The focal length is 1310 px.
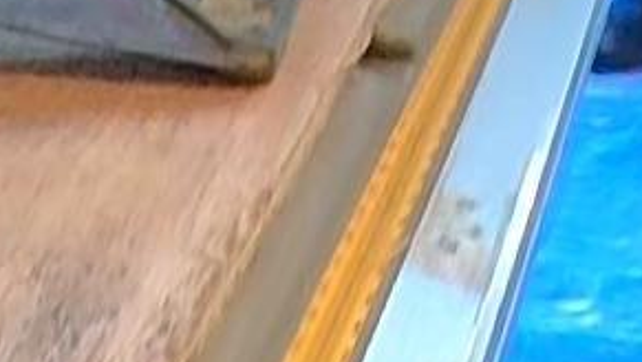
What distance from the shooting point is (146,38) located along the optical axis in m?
0.32

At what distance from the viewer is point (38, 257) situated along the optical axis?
0.27 metres

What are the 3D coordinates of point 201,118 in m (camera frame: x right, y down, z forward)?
(-0.028, -0.015, 0.309)

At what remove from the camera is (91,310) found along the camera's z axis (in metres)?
0.26

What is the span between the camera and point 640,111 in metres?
2.08

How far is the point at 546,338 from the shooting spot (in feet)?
5.02

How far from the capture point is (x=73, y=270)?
0.871ft

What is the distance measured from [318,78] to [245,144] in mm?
31

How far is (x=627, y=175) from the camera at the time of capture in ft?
6.19

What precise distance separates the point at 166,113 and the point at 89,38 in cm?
2.9

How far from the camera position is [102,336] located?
0.821 ft

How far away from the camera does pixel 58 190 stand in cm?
29.1

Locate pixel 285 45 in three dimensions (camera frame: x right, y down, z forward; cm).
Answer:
(-0.9, -3.4, 32.5)

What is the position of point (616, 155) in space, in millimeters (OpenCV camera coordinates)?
(432, -37, 1944)
